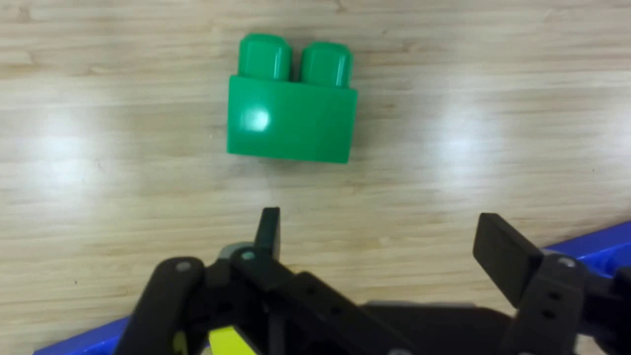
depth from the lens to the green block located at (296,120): 18 cm
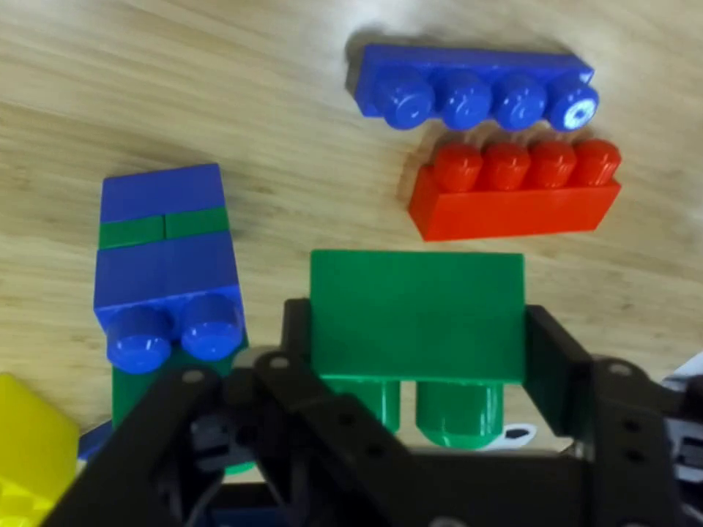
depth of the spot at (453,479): 9 cm
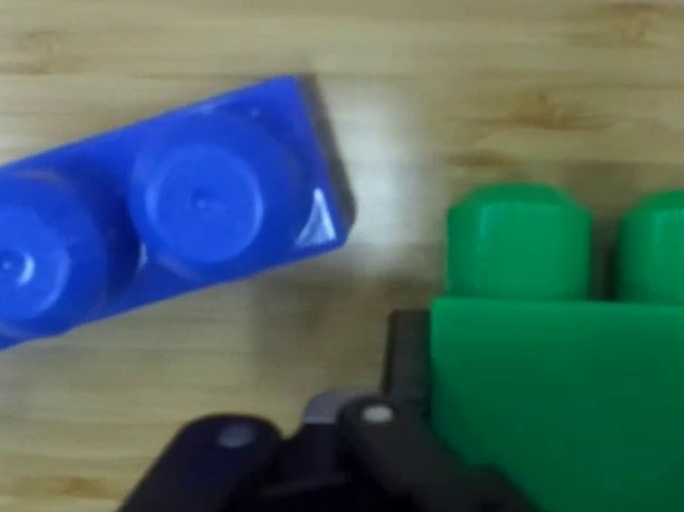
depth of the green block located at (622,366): 14 cm
